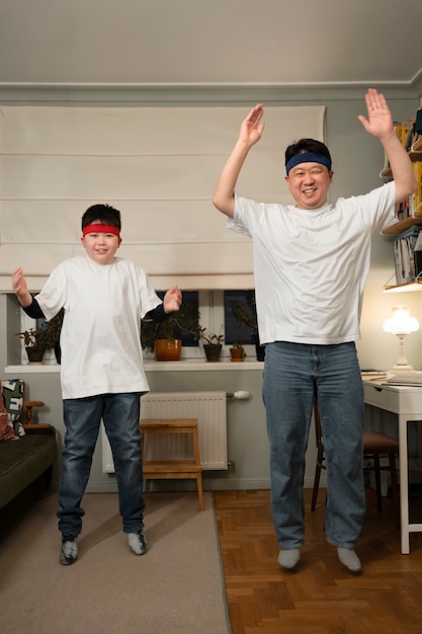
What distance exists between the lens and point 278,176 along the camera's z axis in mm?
3641

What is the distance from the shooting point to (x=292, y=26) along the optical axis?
3.07 meters

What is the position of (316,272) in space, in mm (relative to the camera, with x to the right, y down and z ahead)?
(392, -164, 2201)

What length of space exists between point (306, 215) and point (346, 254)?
0.72 ft

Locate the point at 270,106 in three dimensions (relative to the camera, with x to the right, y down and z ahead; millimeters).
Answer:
(374, -1314, 3703)

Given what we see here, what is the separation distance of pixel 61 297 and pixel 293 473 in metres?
1.20

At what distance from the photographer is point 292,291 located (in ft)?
7.29

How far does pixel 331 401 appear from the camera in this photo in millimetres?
2246

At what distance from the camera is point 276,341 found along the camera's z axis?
2.28 m

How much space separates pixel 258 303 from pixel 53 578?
1309 mm

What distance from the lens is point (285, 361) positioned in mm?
2246

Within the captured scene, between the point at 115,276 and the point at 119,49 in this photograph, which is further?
the point at 119,49

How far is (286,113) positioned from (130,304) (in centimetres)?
183

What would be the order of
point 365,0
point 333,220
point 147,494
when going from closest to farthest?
point 333,220
point 365,0
point 147,494

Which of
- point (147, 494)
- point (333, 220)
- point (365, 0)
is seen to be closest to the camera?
point (333, 220)

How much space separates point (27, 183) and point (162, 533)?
2193mm

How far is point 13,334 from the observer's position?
3729 mm

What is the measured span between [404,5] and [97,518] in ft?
9.75

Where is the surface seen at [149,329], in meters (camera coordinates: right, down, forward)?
(-0.39, 0.08, 3.74)

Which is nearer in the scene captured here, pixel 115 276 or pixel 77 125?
pixel 115 276

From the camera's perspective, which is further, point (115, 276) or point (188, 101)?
point (188, 101)

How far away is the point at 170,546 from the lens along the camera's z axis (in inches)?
102

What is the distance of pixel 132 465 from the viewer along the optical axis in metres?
2.48
